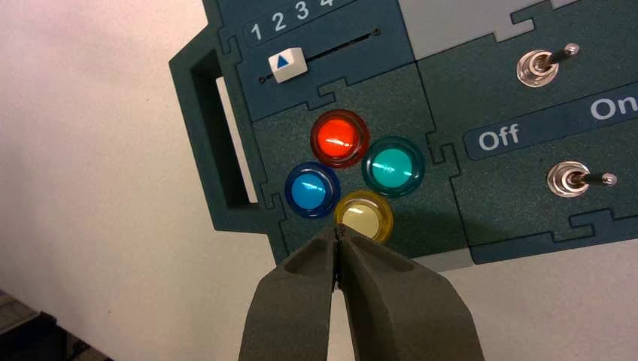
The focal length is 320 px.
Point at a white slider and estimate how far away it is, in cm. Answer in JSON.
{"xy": [288, 63], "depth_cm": 16.8}
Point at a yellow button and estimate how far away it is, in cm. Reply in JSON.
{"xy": [365, 215], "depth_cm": 17.0}
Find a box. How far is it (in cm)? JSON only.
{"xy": [226, 218], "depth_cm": 20.2}
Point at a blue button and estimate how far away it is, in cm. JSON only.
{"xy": [312, 190], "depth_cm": 17.7}
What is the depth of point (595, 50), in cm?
13.9
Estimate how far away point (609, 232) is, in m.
0.143
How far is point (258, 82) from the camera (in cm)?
19.0
